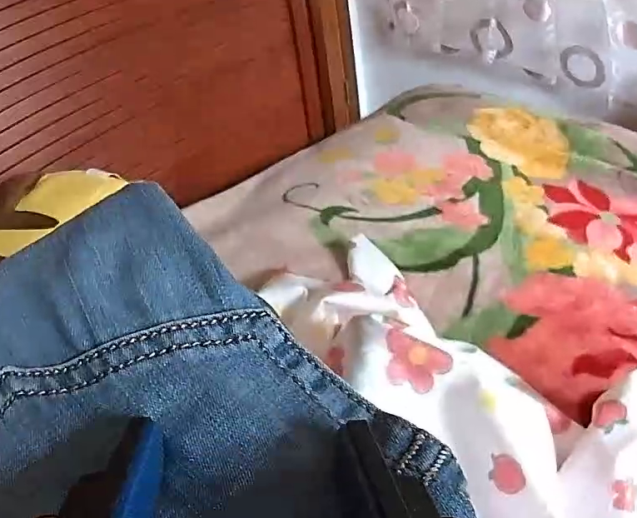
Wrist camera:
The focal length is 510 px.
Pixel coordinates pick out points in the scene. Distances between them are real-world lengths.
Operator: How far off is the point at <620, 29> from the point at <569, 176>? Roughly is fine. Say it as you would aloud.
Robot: Thirty-five inches
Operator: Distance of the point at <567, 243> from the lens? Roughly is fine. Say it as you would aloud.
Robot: Twenty-eight inches
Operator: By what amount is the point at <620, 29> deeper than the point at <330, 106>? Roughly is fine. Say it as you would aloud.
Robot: Nine inches
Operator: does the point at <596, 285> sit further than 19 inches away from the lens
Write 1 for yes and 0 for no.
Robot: 1
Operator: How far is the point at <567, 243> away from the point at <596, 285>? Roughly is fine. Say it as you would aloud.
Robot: Four inches
